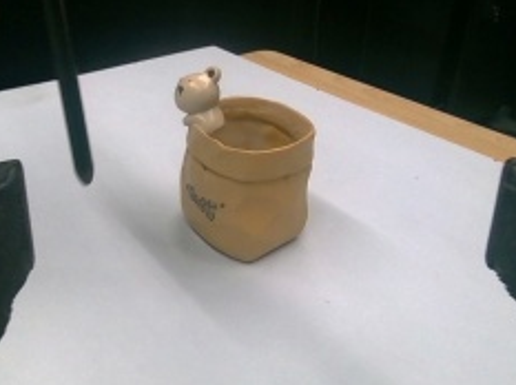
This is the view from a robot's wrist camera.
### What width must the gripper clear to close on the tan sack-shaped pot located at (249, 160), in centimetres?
Somewhere near 7.5 centimetres.

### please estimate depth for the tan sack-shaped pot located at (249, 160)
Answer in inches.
Roughly 10.1 inches.

